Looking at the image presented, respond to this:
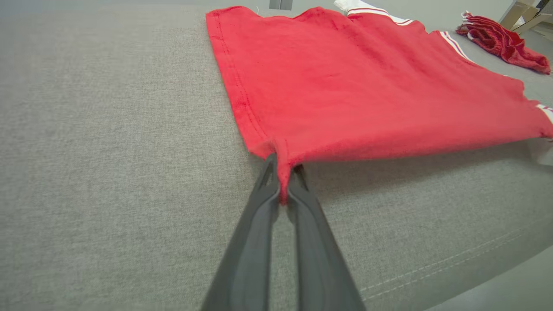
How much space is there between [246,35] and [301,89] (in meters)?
0.13

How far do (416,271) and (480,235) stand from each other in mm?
74

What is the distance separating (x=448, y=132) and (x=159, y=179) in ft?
0.81

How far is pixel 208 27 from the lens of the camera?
0.27 m

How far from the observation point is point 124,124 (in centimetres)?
16.9

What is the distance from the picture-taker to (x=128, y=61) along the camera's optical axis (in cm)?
21.9

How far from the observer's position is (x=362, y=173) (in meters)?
0.18

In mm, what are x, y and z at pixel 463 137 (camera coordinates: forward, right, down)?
(194, 179, -10)

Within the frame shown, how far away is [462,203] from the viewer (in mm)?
179

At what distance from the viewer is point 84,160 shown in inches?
5.77

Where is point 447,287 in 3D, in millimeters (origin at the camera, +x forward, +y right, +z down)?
(142, 122, 100)

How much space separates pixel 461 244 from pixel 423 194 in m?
0.05

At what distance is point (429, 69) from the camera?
0.28 metres

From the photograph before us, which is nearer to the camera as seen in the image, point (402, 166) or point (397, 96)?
point (402, 166)

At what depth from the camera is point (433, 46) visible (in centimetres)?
33.5

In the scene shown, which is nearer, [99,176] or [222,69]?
[99,176]

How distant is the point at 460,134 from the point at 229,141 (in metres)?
0.21

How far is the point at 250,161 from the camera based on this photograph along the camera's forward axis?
0.543ft

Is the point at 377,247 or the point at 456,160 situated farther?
the point at 456,160

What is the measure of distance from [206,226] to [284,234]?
0.169 ft

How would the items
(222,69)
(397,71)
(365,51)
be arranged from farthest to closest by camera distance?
1. (365,51)
2. (397,71)
3. (222,69)

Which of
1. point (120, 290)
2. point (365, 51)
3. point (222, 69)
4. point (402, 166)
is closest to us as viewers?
point (120, 290)

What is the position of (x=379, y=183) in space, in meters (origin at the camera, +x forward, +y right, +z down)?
(0.174, 0.086, 0.030)
